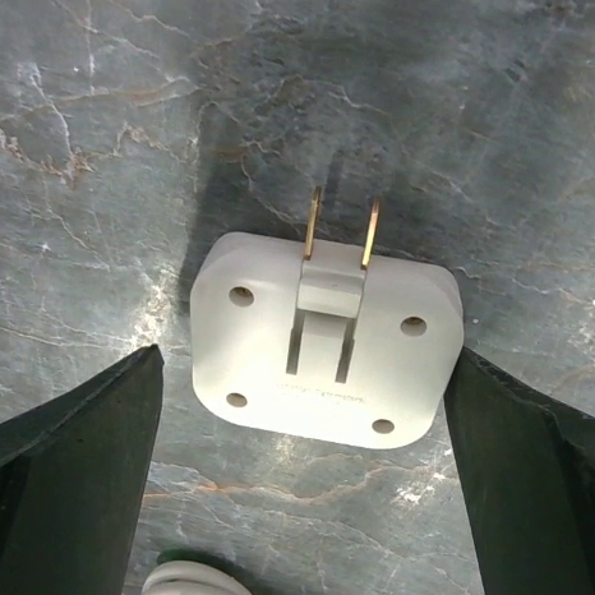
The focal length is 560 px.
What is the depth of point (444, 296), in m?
0.123
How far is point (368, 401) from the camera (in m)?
0.142
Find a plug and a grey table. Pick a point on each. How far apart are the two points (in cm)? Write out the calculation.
Plug: pixel (326, 338), depth ≈ 13.2 cm
Grey table: pixel (589, 148), depth ≈ 11.2 cm
Gap across the image ≈ 6.7 cm
Depth gap = 13.2 - 11.2 = 2.0 cm
Straight-line distance = sqrt(gap across the image^2 + depth gap^2) = sqrt(6.7^2 + 2.0^2) = 7.0 cm
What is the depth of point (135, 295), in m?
0.153
